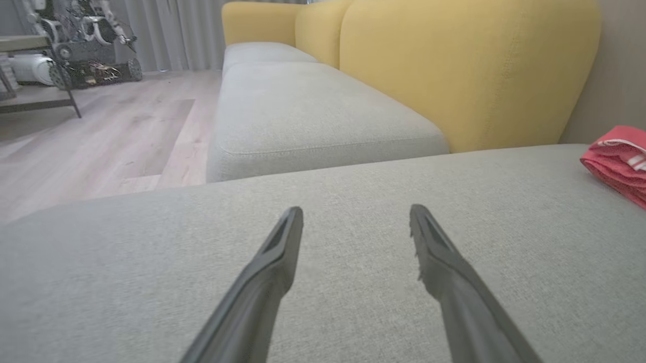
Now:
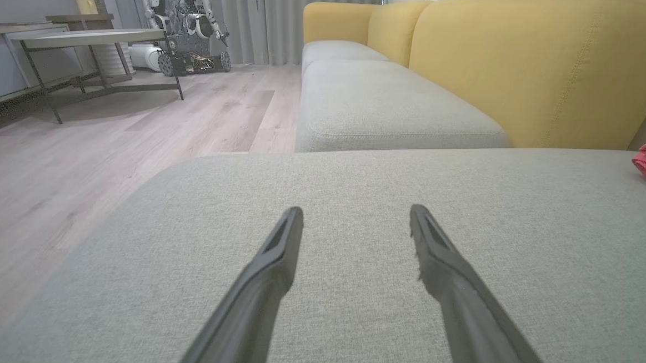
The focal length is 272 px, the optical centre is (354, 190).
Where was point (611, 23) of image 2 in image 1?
[538, 13]
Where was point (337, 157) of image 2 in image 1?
[244, 190]
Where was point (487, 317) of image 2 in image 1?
on the gripper
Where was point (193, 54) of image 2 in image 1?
[94, 63]
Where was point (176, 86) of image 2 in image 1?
[71, 102]
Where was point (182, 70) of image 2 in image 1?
[81, 82]
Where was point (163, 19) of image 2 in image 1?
[53, 23]
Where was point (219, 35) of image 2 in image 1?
[124, 40]
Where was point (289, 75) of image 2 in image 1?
[212, 81]
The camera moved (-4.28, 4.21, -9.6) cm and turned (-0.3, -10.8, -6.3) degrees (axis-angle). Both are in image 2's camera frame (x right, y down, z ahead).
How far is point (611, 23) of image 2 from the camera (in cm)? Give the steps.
Match in image 1: (538, 13)
Lens distortion: too large to triangulate
Estimated depth ≈ 54.3 cm
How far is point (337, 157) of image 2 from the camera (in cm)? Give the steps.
Match in image 1: (244, 190)
Lens distortion: small
With the camera's turn undone = (244, 190) rotated by (0.3, 10.8, 6.3) degrees = (301, 180)
Shift in x = 301 − 337 = -36 px
Pixels from centre = 301 − 354 = -53 px
Depth = (focal length × move right − pixels from centre × move ahead) ÷ shift = (272 × (-4.28) − (-53) × (-9.6)) ÷ (-36) = (-1164.16 − 508.8) ÷ (-36) = -1672.96 ÷ (-36) = 46.5 cm
